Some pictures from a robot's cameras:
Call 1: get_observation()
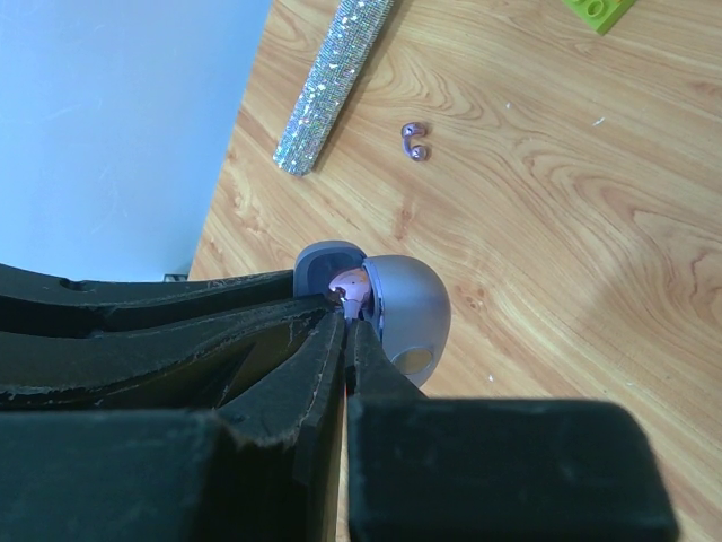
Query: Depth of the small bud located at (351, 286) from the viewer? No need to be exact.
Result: 16 centimeters
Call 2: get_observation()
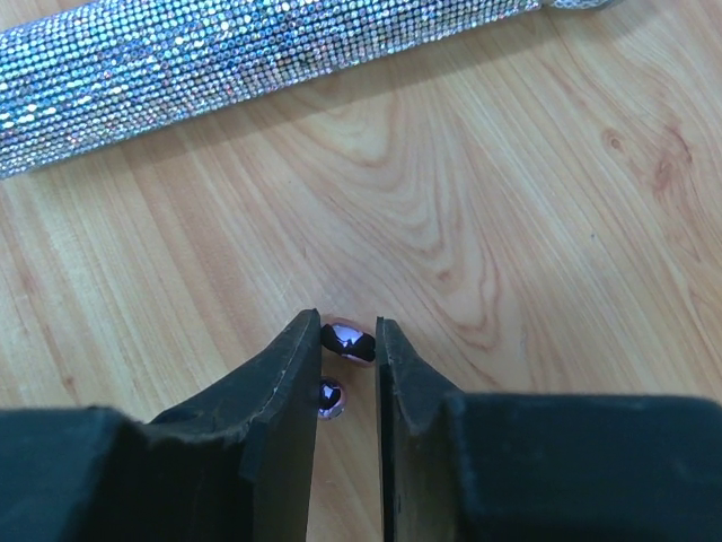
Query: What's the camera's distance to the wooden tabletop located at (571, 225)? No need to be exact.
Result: 16 centimeters
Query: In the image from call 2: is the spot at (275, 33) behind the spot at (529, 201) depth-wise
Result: no
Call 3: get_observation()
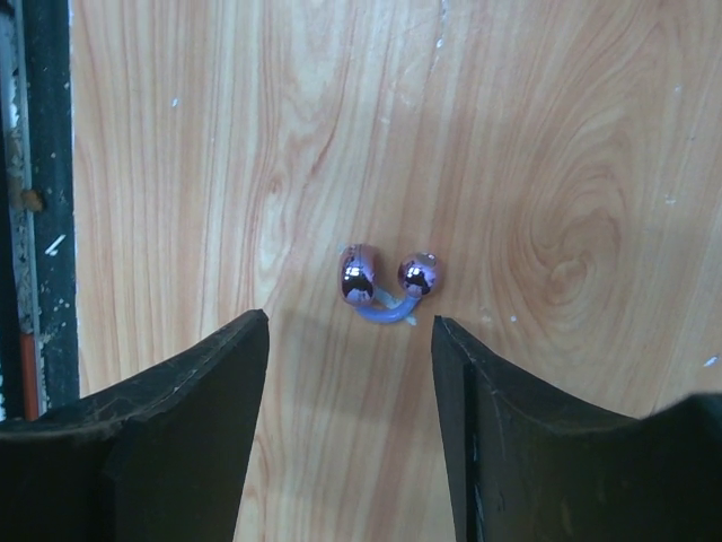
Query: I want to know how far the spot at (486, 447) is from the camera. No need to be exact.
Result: 8 centimeters
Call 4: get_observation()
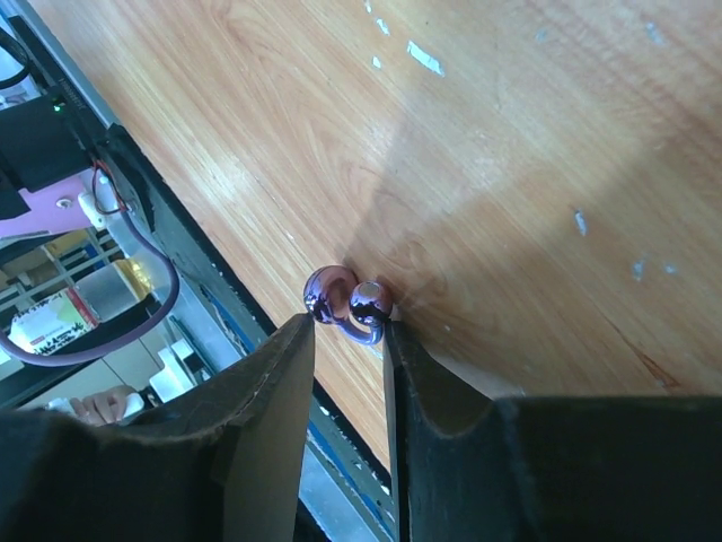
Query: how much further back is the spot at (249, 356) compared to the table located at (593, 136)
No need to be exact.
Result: 4 centimeters
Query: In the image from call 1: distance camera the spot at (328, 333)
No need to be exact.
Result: 13 centimeters
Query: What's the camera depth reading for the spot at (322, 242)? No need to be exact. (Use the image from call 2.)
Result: 16 centimeters
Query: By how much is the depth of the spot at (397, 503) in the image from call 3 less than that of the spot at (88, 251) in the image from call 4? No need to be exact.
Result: 444 centimeters
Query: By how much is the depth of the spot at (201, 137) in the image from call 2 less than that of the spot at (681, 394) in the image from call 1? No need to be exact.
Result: 7 centimeters
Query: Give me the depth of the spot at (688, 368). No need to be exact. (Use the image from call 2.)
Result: 15 centimeters
